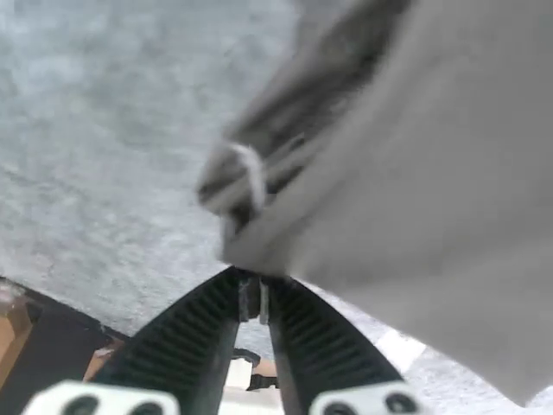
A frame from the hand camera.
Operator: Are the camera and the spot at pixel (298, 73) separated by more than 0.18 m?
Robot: no
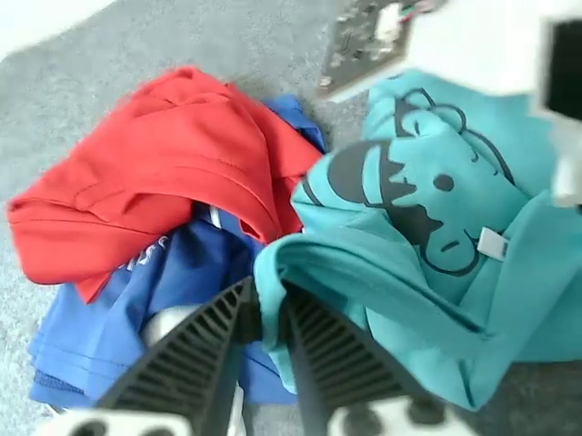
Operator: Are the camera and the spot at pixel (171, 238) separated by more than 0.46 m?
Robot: no
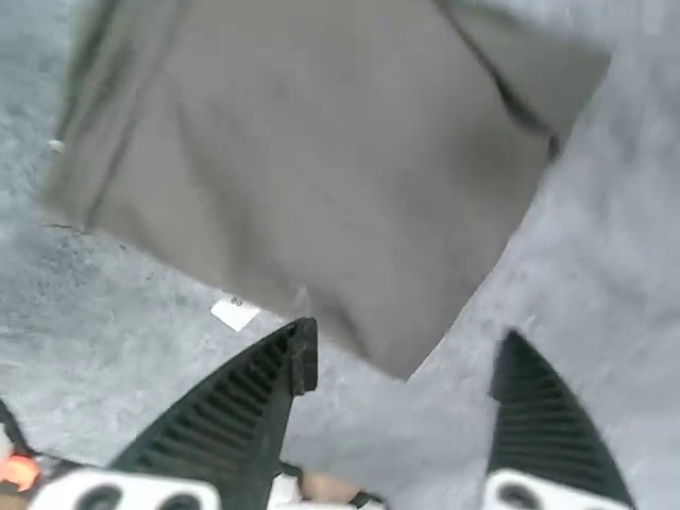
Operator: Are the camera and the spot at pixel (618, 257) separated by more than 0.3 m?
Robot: no
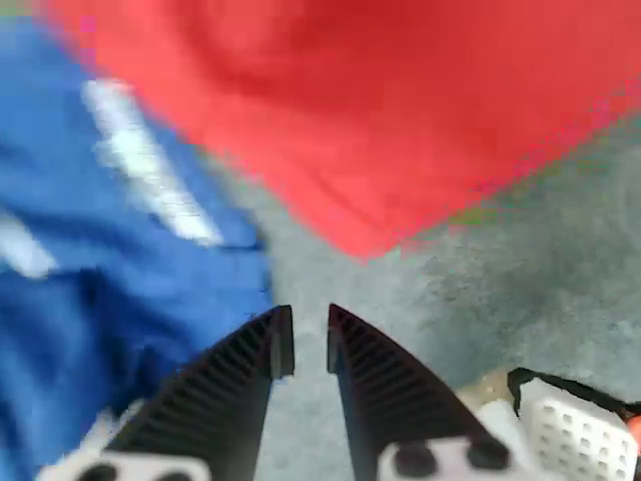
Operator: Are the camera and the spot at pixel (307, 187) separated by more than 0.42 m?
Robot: no
